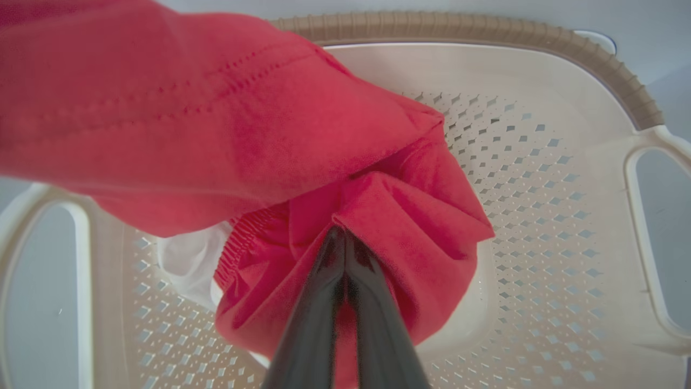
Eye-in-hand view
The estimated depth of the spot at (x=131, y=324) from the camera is 16.7 centimetres.
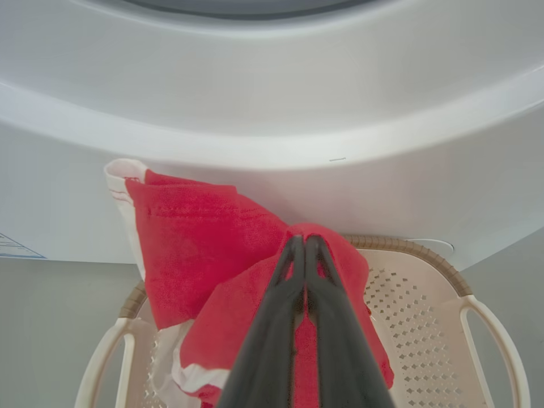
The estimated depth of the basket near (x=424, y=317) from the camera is 23.1 centimetres.
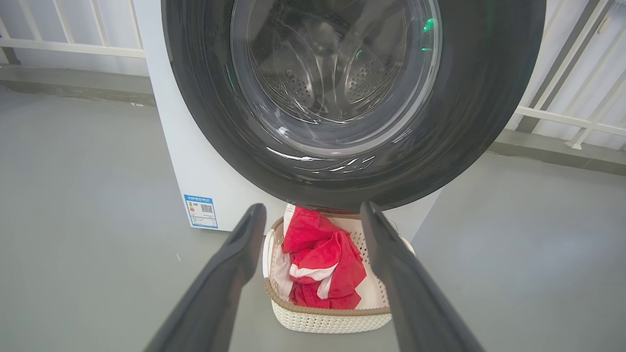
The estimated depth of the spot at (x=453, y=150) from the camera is 34.3 centimetres.
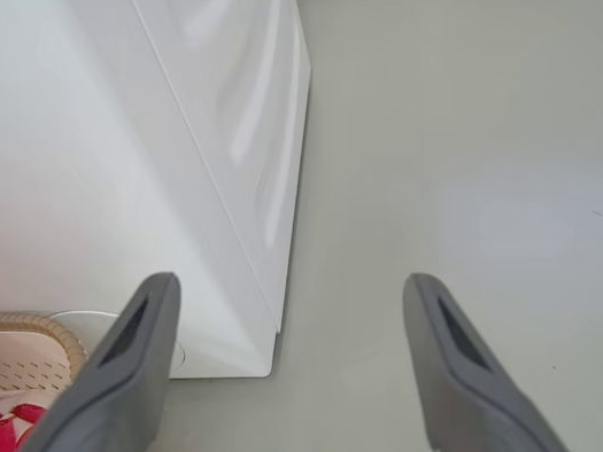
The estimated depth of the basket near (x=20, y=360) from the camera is 40.0 centimetres.
